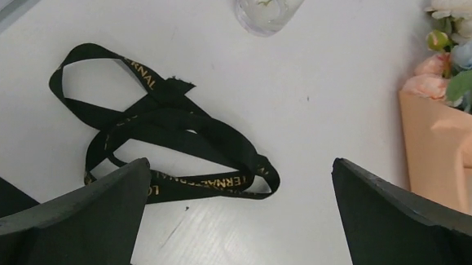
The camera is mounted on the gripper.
Tell me how far into the scene the peach wrapping paper at (446, 152) sits, measured from the camera.
Answer: 14.9 in
Sideways move to line up with the black ribbon at (165, 119), please.
Answer: left: 3.2 in
How far apart sideways are the gripper tips and the peach wrapping paper at (446, 152), and in what direction?
Answer: right: 9.6 in
would 3.5 in of forward travel leave the gripper short of the black ribbon at (165, 119)
(Y/N)
Answer: Y
